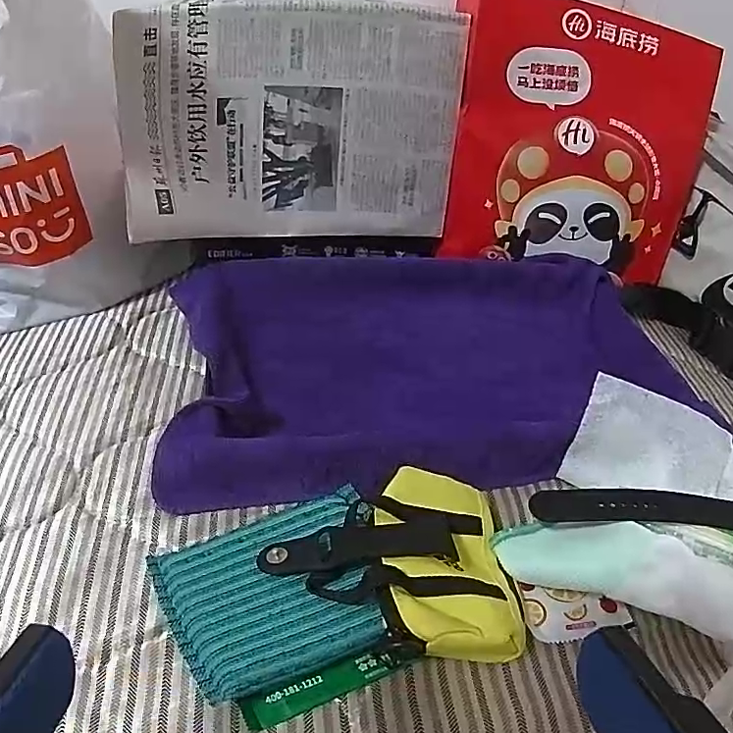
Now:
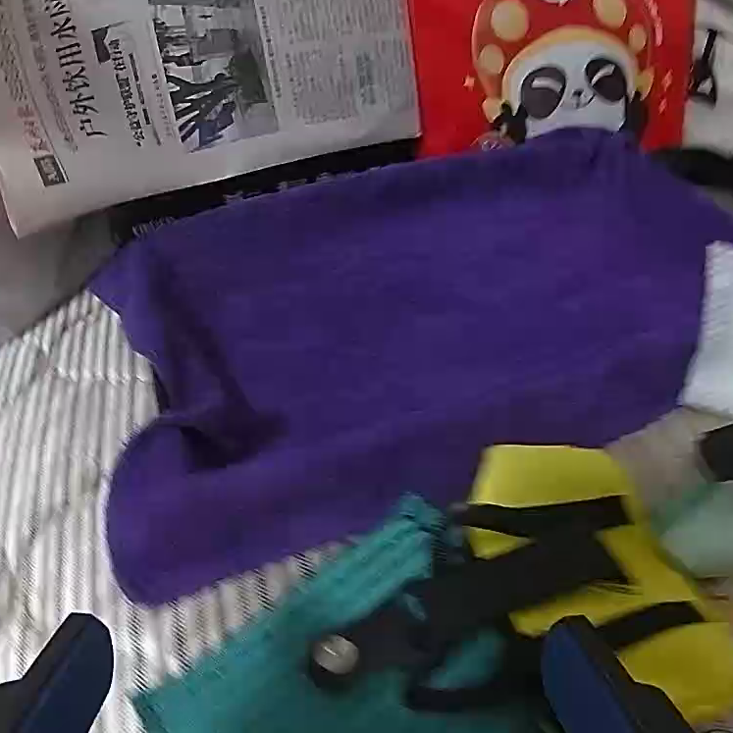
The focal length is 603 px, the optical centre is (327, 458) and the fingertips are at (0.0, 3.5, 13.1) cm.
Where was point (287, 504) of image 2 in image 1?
[271, 471]
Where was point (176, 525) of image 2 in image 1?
[197, 467]
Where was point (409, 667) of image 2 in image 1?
[315, 571]
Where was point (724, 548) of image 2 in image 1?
[538, 566]
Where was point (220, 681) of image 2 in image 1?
[204, 558]
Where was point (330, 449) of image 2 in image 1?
[306, 443]
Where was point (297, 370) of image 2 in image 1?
[301, 388]
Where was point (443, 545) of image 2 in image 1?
[355, 513]
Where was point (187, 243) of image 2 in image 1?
[248, 279]
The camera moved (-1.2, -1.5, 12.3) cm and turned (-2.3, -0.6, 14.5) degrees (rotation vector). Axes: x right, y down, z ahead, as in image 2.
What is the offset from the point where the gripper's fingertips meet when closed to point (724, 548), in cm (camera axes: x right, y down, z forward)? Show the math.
Match in image 1: (538, 566)
Lens distortion: too large to triangulate
Depth ≈ 16.2 cm
Right of the camera ≈ 12.8 cm
Down from the camera ≈ 2.9 cm
From the fingertips = (right, down, depth) − fingertips = (12.8, 2.9, 16.2) − (0.0, 3.5, 13.1) = (12.8, -0.6, 3.1) cm
Between the fingers? no
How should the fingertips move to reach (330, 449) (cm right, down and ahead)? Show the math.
Match in image 1: (306, 443)
Lens distortion: small
With the camera's turn undone = (306, 443) rotated by (2.3, 0.6, -14.5) degrees = (306, 424)
Shift in y = 424 − 449 = -25 px
Pixels from centre = 424 − 458 = -34 px
Depth = (focal length × move down − pixels from centre × move ahead) / shift = (603 × (-1.5) − (-34) × 12.3) / (-25) = (-904.5 − (-418.2)) / (-25) = -486.3 / (-25) = 19.5 cm
Right of the camera = (x − centre x) × depth / focal length = (330 − 327) × 19.5 / 603 = 0.1 cm
Down from the camera = (y − centre y) × depth / focal length = (449 − 458) × 19.5 / 603 = -0.3 cm
From the fingertips = (right, down, depth) − fingertips = (0.1, -0.3, 19.5) − (0.0, 3.5, 13.1) = (0.1, -3.8, 6.4) cm
Between the fingers? no
